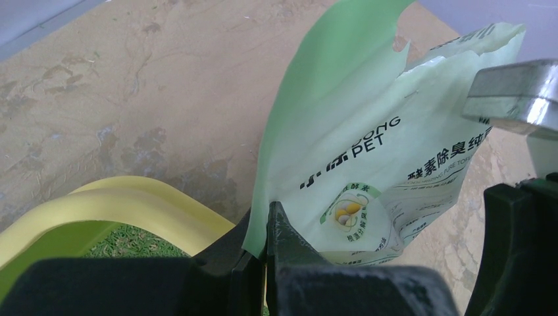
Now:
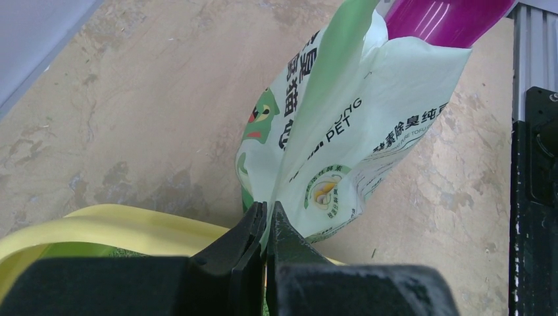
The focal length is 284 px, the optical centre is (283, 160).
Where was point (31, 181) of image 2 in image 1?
[57, 115]
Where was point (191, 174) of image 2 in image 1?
[229, 167]
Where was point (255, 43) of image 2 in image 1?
hidden
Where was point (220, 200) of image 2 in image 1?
[251, 205]
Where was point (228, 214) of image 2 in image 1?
hidden
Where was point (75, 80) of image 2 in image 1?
[136, 23]
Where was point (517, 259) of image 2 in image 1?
out of view
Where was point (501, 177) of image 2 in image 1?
hidden
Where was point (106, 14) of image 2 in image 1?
out of view
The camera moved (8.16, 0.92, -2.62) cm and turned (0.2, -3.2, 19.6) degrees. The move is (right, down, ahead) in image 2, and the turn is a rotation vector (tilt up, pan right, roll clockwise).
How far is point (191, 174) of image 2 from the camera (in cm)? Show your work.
In image 1: (229, 167)
Lens distortion: small
Without the rotation = (229, 167) rotated by (-0.2, 3.2, -19.6) degrees = (251, 183)
Parallax in x = 251 - 191 = 60 px
Pixels from centre = 251 - 283 = -32 px
Depth = (focal length × move right - pixels from centre × move ahead) / parallax = (284 × 8.16 - (-32) × (-2.62)) / 60 = (2317.44 - 83.84) / 60 = 2233.6 / 60 = 37.2 cm
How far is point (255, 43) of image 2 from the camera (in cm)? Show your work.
In image 1: hidden, so can't triangulate
Depth ≈ 46.4 cm
